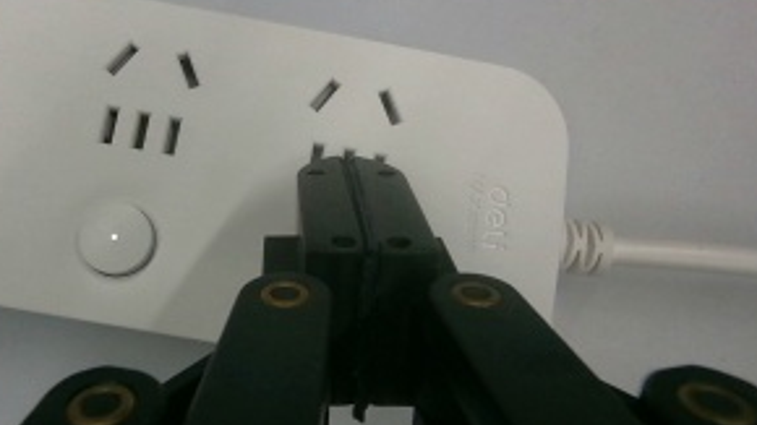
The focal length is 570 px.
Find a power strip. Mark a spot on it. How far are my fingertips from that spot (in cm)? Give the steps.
Where the fingertips would meet: at (356, 242), depth ≈ 11.2 cm
Power strip: at (35, 142), depth ≈ 11.3 cm
Ahead = object depth - fingertip depth = 11.3 - 11.2 = 0.1 cm
Right of the fingertips ≈ -6.4 cm
Down from the fingertips ≈ -2.0 cm
Total distance = √(ahead² + right² + down²) = √(0.1² + (-6.4)² + (-2.0)²) = 6.7 cm
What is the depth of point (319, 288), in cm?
7.9
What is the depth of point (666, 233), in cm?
15.1
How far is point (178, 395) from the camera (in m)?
0.070
